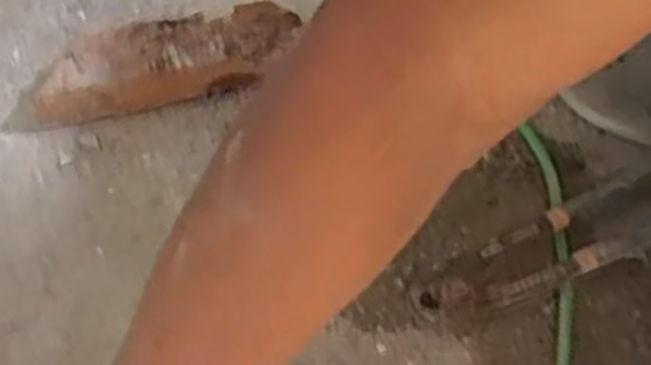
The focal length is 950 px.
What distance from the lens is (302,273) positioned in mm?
343

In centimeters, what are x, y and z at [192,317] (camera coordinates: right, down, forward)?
(-5.0, 5.1, 35.7)

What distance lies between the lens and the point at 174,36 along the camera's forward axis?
61.8cm

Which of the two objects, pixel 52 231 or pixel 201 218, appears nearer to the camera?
pixel 201 218

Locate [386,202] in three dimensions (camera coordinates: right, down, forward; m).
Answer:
(0.021, 0.007, 0.340)

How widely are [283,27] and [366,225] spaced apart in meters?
0.310

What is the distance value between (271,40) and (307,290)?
0.301 m

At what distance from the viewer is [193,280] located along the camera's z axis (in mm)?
357

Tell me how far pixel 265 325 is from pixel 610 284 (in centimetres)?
30.4

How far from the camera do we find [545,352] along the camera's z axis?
0.566 metres

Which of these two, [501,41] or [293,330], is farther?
[293,330]

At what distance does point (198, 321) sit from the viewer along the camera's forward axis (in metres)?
0.356

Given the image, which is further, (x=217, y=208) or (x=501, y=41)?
(x=217, y=208)

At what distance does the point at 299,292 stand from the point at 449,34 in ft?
0.364

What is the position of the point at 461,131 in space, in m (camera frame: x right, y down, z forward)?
(0.047, -0.018, 0.336)

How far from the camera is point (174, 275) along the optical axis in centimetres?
36.4

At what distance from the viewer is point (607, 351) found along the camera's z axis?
572 mm

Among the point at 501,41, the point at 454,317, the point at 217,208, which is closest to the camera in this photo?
the point at 501,41

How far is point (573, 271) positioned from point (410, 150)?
285mm

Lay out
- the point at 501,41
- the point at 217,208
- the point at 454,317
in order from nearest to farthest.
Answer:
1. the point at 501,41
2. the point at 217,208
3. the point at 454,317

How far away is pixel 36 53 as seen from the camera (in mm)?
654

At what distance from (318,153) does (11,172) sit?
0.357 metres

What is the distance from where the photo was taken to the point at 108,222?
0.584 metres
